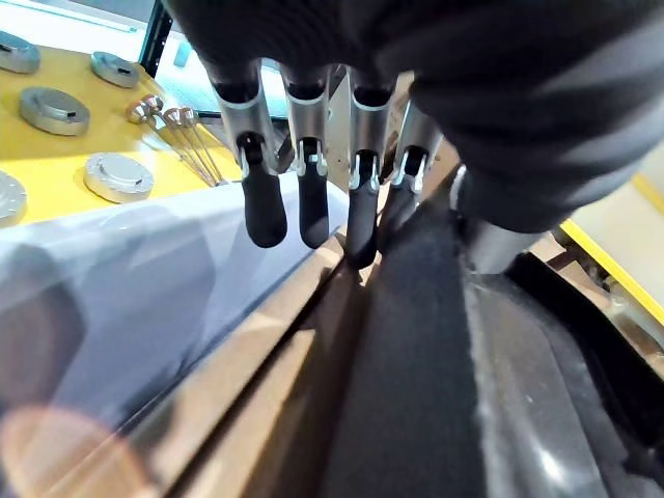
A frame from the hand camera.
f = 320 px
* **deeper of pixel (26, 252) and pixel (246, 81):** Pixel (26, 252).
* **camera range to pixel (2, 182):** 318 mm.
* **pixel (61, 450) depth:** 107 mm.
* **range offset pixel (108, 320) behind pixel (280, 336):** 38 mm.
